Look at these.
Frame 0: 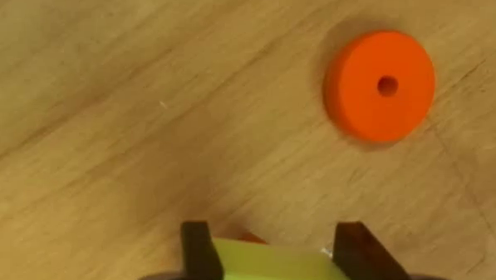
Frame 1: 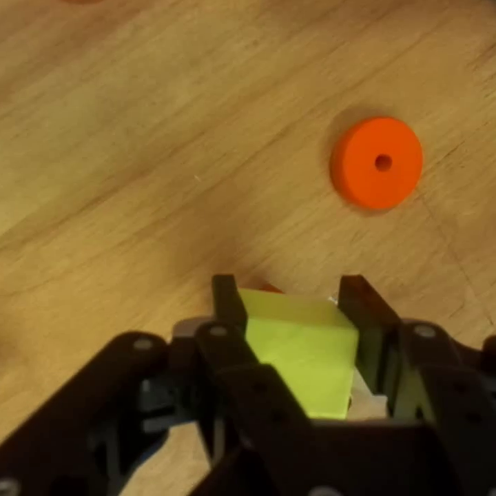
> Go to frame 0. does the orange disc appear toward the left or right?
right
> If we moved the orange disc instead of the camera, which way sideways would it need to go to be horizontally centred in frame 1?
left
